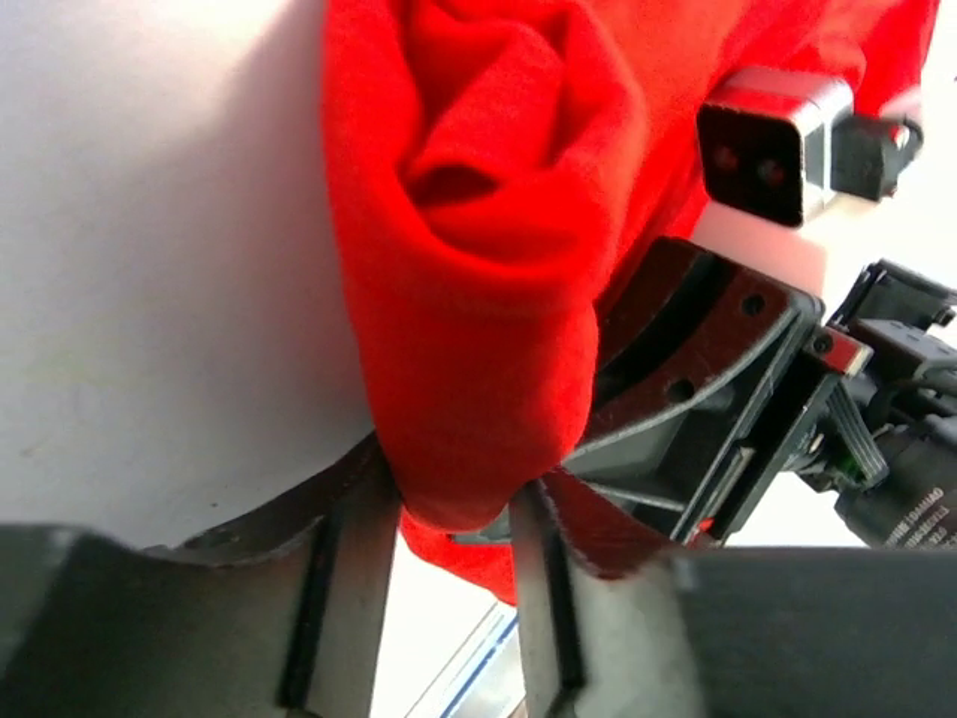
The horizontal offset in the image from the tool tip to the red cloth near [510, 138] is 11mm to the right.
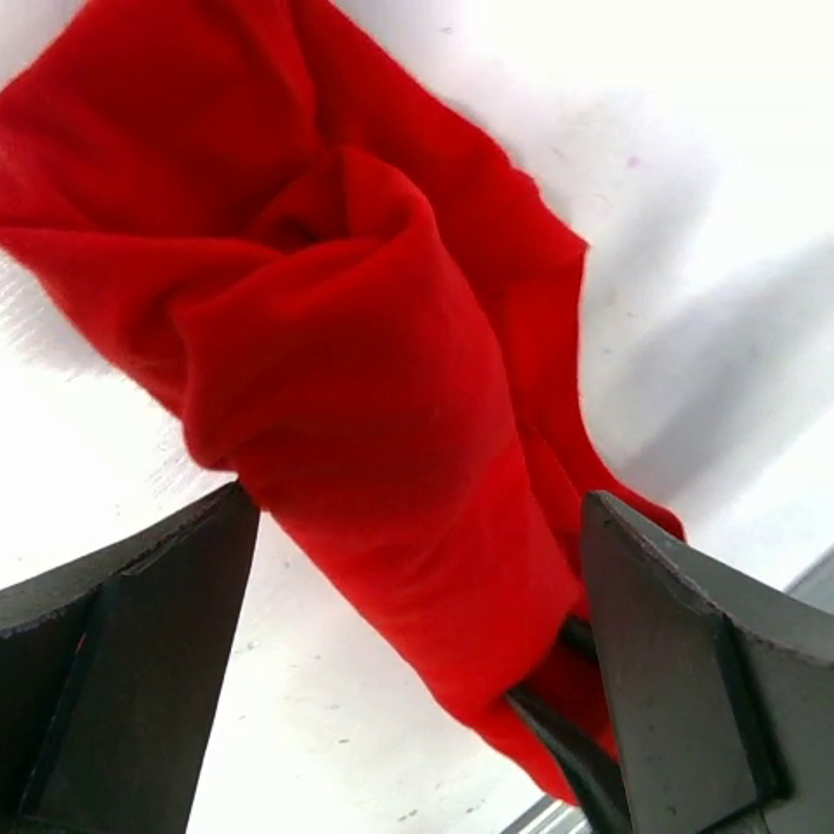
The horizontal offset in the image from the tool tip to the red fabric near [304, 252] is 19mm to the left.
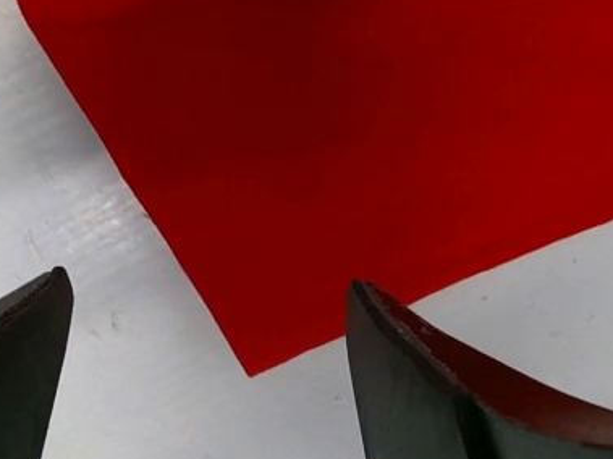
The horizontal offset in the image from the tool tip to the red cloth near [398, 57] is 53mm to the right.
